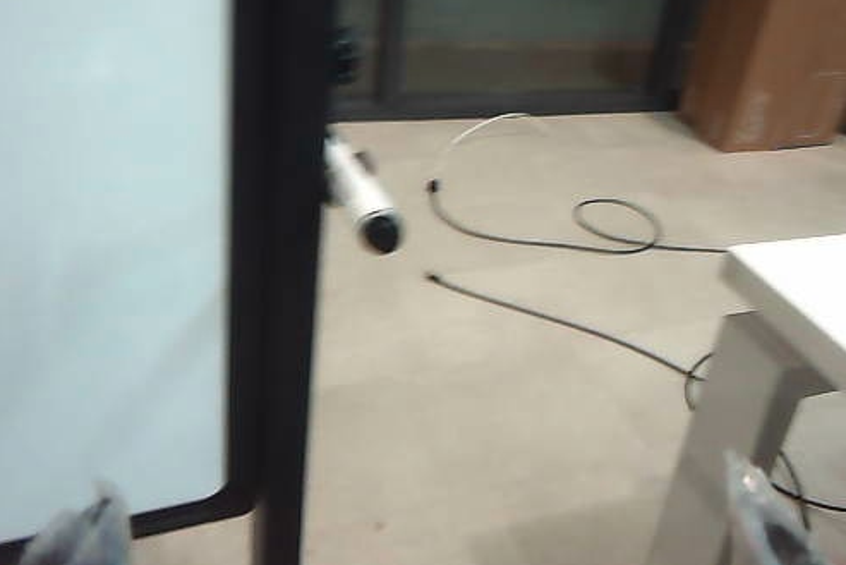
Relative to the gripper, the black frame post located at column 287, row 188 is on the left.
Measured against the claw, the whiteboard located at column 78, row 138 lies left.
The TCP must translate sideways to align with the pen located at column 359, row 188, by 4.8 cm left.
The approach-axis offset between the TCP and the whiteboard located at column 78, row 138 is 18.2 cm.
